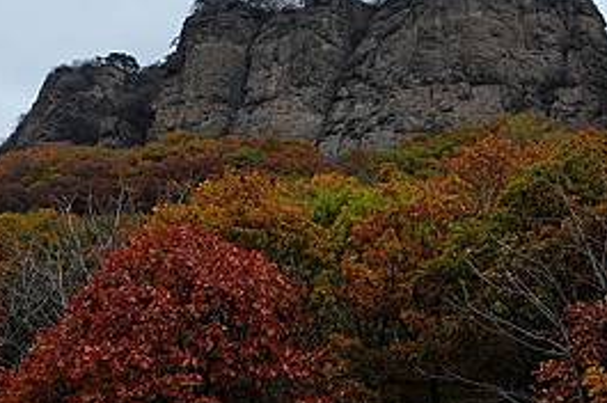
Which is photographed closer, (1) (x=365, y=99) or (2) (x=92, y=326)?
(2) (x=92, y=326)

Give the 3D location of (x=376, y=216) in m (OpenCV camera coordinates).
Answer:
(1.30, 0.26, 21.89)

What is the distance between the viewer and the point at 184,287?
1873cm

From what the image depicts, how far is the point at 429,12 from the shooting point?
244ft

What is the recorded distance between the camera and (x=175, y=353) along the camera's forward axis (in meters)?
17.7

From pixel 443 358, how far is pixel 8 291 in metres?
11.1

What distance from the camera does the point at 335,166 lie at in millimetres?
59390

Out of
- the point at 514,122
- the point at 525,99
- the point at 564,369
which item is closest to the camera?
the point at 564,369

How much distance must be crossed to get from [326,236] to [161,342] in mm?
5715

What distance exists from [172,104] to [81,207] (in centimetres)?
2284

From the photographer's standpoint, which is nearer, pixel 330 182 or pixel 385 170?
pixel 330 182

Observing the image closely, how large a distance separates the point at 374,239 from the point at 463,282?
8.30 feet

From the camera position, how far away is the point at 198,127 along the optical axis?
76588 millimetres

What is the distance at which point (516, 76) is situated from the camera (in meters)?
70.3

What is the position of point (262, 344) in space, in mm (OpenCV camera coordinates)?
(-597, 2112, 18449)

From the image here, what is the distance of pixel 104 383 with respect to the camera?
1757 centimetres

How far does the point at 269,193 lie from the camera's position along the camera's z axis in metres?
26.8

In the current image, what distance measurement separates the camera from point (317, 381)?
765 inches

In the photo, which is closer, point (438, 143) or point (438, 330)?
point (438, 330)

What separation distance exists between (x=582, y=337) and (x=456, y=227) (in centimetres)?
466

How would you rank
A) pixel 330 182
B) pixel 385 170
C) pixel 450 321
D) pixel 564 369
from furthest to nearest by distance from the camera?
pixel 385 170
pixel 330 182
pixel 450 321
pixel 564 369

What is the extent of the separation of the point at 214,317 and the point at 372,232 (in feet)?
13.1

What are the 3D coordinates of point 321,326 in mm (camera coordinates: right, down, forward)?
(326, 2152, 21444)
